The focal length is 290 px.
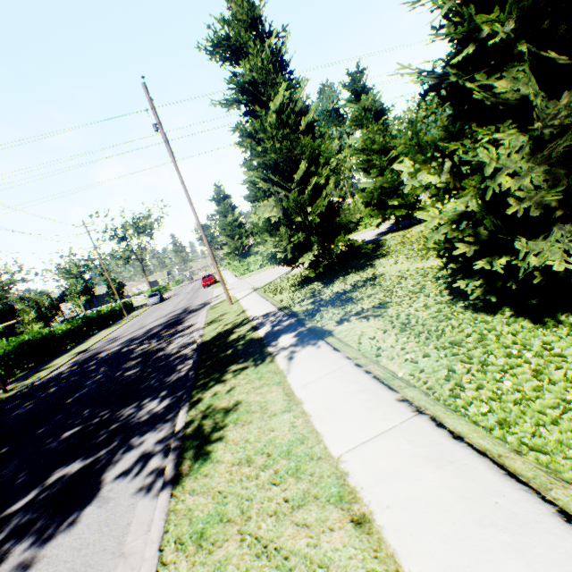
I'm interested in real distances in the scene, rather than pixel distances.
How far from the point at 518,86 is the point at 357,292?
681cm

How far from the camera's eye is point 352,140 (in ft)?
70.4

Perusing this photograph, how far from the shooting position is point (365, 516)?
2436 millimetres

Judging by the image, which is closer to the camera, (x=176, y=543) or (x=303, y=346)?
(x=176, y=543)

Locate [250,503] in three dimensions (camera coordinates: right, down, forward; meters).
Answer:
(-0.37, 2.25, 2.96)

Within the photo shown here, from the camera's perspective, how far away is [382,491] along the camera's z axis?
103 inches

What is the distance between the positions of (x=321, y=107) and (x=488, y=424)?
9187cm

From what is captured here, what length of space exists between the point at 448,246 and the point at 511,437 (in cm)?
344

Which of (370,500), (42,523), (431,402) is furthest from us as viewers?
(42,523)

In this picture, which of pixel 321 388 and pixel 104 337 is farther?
pixel 104 337

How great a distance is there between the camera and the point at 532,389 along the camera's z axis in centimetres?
319

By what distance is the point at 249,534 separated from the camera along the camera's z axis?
8.64 feet

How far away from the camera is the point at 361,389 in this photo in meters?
4.20

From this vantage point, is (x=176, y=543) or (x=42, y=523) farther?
(x=42, y=523)

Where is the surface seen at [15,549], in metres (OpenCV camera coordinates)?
(-3.47, 3.38, 3.67)

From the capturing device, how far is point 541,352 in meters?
3.76

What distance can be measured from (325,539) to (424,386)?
2326 mm

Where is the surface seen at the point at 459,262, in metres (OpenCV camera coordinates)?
(5.35, -0.73, 8.80)

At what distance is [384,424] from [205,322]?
37.9ft

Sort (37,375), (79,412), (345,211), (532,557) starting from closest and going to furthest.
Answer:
1. (532,557)
2. (79,412)
3. (345,211)
4. (37,375)

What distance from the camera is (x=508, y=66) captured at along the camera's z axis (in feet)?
10.5

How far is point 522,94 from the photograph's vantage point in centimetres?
360

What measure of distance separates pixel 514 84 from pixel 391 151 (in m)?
20.1
